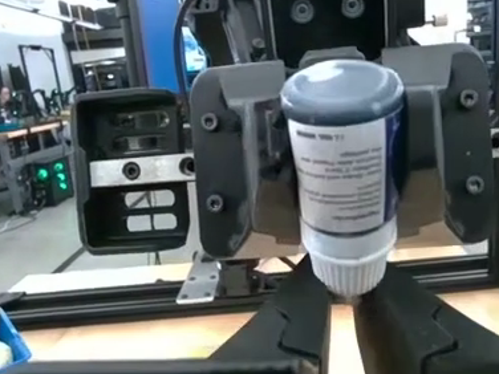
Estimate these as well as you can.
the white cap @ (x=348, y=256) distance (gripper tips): 1.2in
